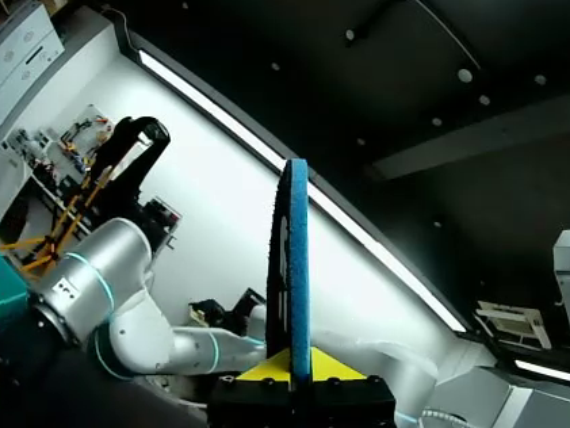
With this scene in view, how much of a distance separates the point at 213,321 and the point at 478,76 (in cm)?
304.6

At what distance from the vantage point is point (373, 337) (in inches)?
137.36

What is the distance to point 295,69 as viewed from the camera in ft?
9.398

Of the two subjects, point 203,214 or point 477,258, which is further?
point 477,258

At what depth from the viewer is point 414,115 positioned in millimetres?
2372

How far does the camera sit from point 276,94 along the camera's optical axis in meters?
3.069

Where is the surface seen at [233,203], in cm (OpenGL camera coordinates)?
(-57.3, 11.7, -315.9)

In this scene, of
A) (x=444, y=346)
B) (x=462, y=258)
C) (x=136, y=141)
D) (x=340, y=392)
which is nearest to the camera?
(x=340, y=392)

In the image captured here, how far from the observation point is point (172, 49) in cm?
275.0

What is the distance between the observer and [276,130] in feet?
10.014

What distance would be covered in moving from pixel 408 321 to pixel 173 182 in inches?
144.62

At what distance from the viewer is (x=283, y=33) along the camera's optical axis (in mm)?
2480

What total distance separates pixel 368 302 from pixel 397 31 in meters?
3.173

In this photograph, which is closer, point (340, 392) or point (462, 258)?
point (340, 392)

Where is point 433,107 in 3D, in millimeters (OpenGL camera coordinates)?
(1271, 959, -2136)

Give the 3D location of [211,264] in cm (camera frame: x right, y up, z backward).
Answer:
(-78.6, -53.1, -296.0)

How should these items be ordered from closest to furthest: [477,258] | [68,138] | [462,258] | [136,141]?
[136,141]
[68,138]
[477,258]
[462,258]

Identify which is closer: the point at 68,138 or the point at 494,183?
the point at 494,183

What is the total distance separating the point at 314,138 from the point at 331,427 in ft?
10.671

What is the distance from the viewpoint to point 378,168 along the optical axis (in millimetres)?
2953

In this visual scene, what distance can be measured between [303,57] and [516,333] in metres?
4.232

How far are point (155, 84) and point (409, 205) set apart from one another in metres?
3.584

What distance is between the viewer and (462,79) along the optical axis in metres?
1.662
